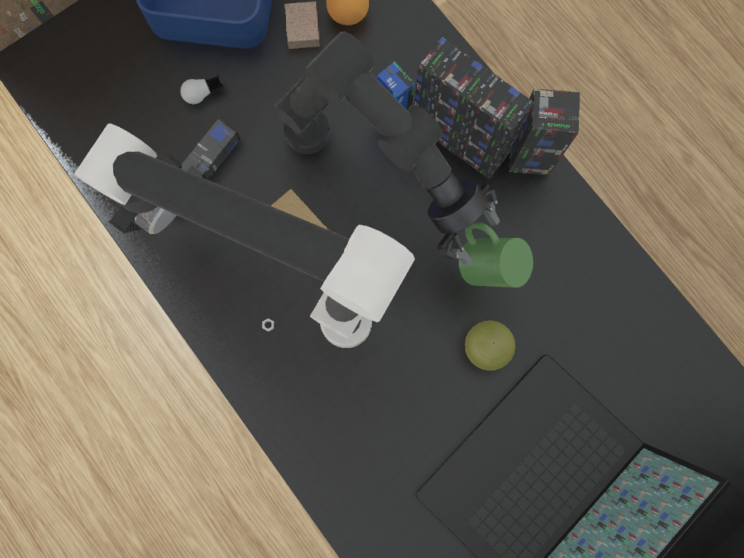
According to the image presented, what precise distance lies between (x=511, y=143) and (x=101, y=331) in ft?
4.83

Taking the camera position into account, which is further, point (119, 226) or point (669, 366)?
point (669, 366)

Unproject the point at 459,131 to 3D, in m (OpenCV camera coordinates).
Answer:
(0.146, -0.244, 1.219)

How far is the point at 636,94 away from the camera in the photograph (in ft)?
7.67

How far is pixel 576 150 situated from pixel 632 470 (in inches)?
52.96

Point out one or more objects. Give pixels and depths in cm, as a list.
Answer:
- bulb (199, 89): 130.6 cm
- mug (496, 260): 106.1 cm

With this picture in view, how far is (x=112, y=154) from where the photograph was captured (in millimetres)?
851

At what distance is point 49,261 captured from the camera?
2.24 m

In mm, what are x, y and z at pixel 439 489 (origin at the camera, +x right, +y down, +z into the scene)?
(109, 342, 1198)

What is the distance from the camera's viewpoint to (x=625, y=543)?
1069 millimetres

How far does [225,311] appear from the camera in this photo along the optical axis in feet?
4.16

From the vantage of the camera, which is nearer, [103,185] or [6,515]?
[103,185]

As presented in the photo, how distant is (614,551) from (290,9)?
3.467ft

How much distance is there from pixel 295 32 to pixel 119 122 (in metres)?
0.36

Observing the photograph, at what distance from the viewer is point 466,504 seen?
119.4 centimetres

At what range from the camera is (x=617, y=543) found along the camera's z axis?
1.08 m

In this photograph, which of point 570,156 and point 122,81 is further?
point 570,156

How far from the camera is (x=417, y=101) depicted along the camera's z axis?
123.2 cm
